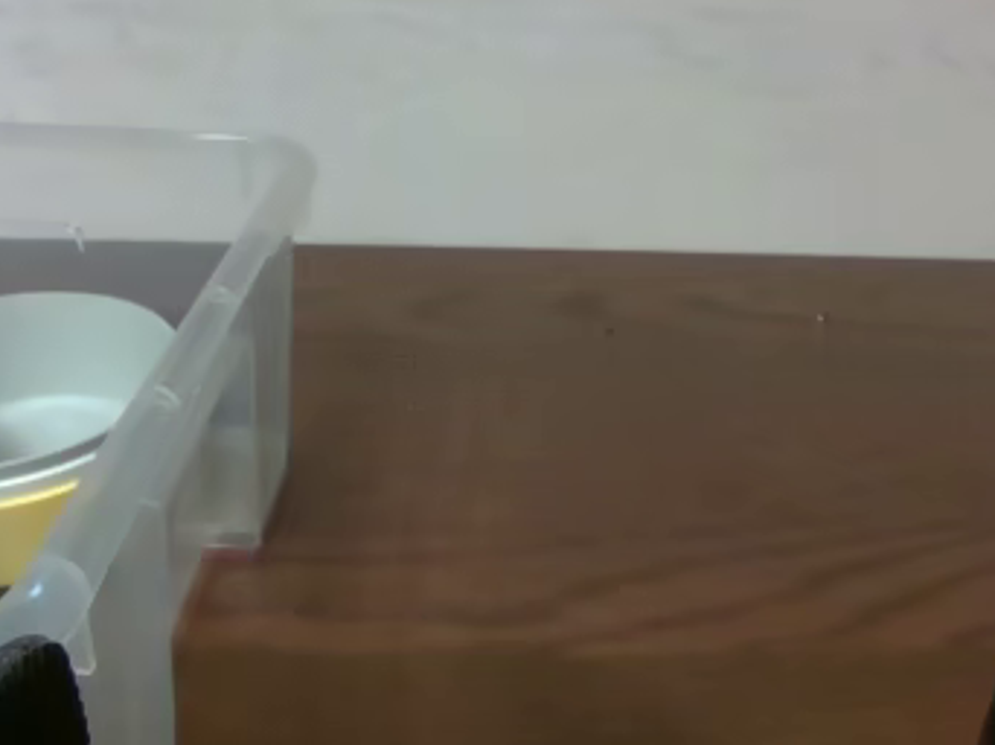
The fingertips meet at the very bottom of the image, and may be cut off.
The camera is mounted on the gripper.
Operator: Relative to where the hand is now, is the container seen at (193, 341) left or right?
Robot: left
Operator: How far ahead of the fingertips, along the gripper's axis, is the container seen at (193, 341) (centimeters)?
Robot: 13.9 centimeters
